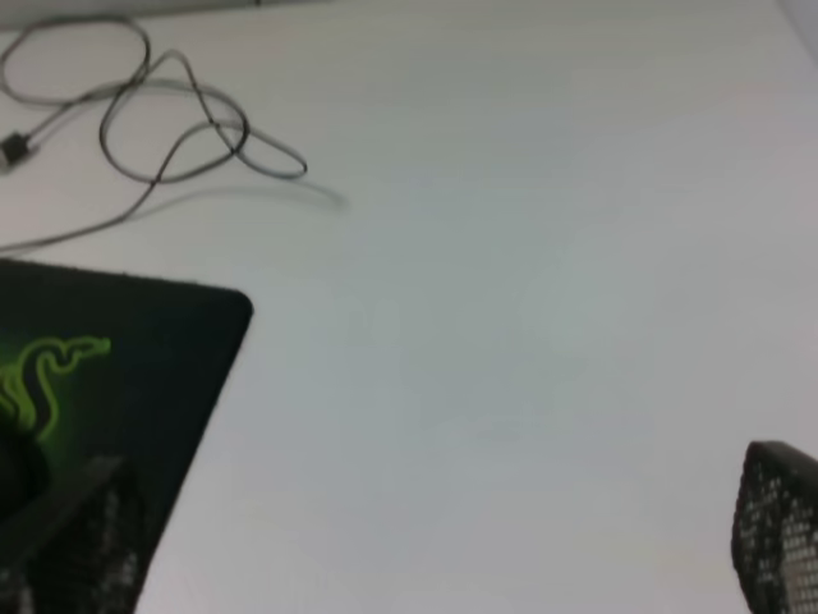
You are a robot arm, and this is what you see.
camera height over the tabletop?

37 centimeters

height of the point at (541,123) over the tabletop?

0 centimeters

